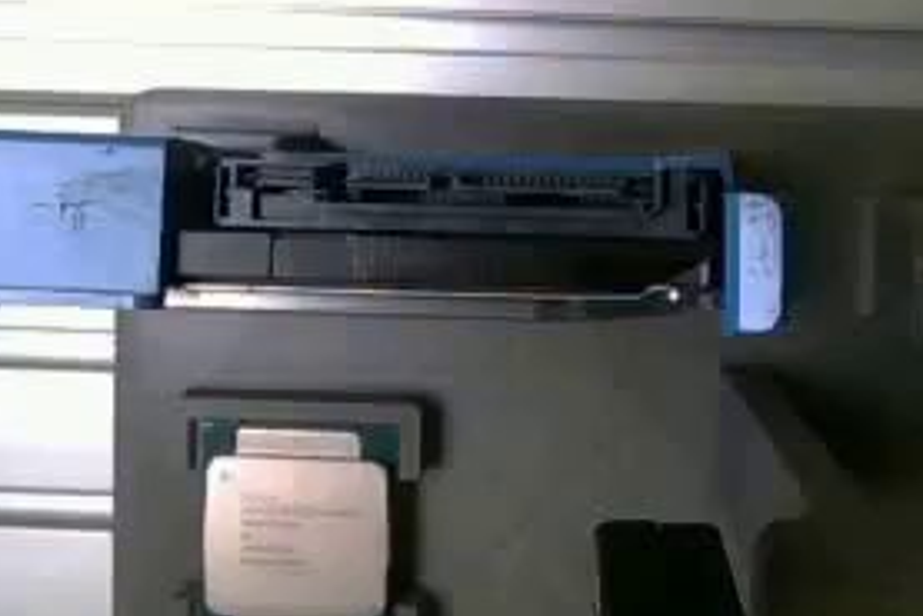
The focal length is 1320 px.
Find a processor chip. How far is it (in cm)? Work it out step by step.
Position in the image: (298, 527)
Edges: (204, 539), (388, 539)
Apparent size = 388 - 204 = 184 px
Physical size ~ 4.2 cm
Depth = focal length * physical size / apparent size = 1320 * 4.2 / 184 = 30.1 cm
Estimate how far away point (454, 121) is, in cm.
31.5
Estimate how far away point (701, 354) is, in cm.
30.9
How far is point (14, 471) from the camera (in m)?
0.321
